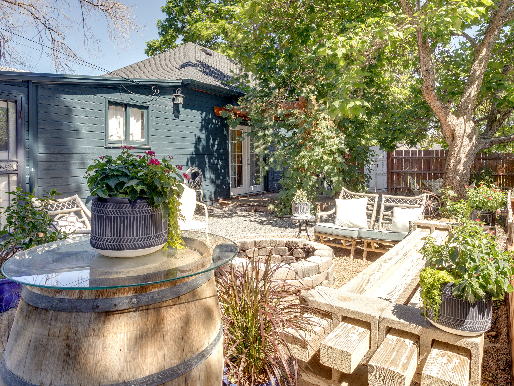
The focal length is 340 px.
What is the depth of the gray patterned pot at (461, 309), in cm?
144.0
